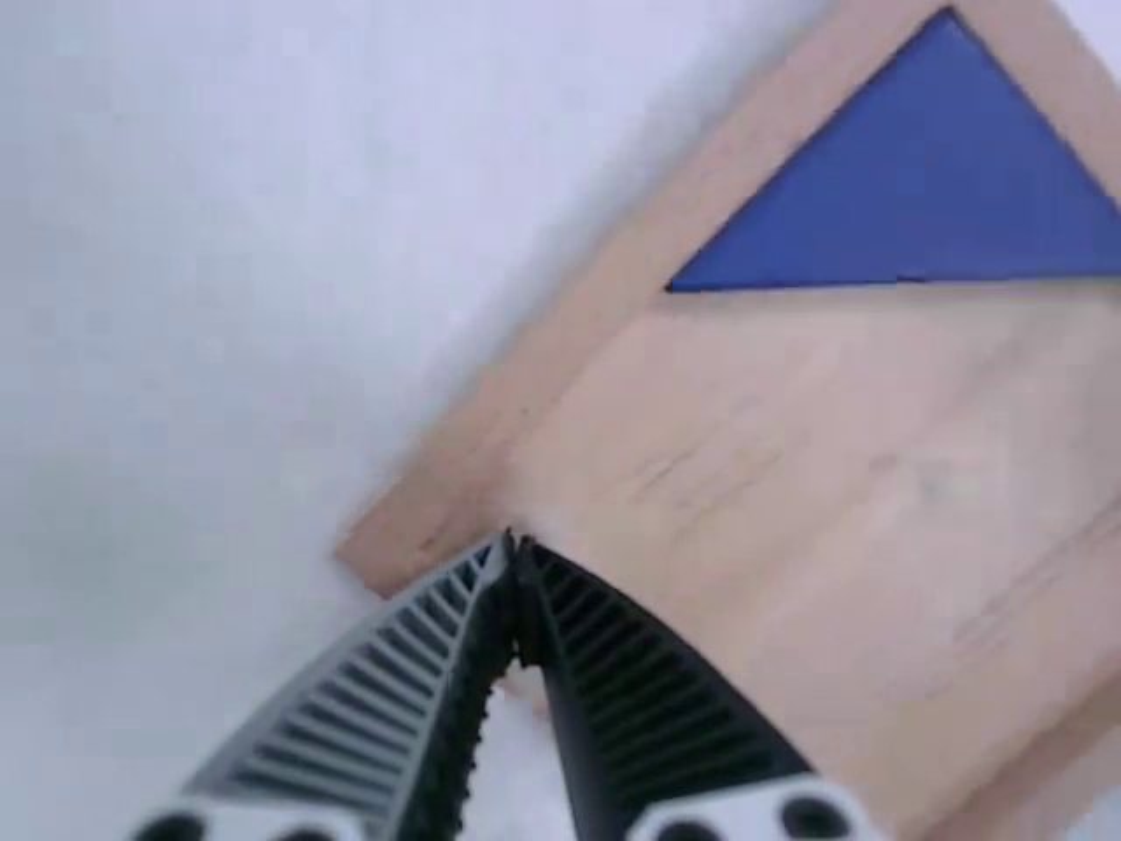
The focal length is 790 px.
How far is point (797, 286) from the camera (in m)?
0.112
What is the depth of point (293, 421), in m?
0.110
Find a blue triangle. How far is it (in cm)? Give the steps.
Location: (929, 184)
Edge pixels: (887, 64), (896, 283)
Size in pixels = sqrt((896 - 887)**2 + (283 - 64)**2) = 219 px
True size ~ 2.8 cm
Depth = focal length * true size / size in pixels = 790 * 2.8 / 219 = 10.1 cm
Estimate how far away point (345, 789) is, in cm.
8.2
